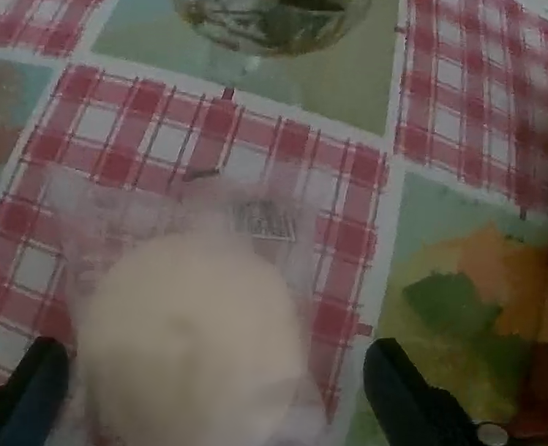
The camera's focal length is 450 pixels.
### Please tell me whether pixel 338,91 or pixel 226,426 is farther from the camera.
pixel 338,91

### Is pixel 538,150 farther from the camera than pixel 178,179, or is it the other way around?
pixel 538,150

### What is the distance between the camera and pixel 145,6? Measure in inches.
approximately 6.2 in

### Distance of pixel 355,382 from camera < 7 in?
yes

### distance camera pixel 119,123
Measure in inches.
approximately 5.5 in

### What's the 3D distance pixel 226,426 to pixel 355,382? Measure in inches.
approximately 2.2 in

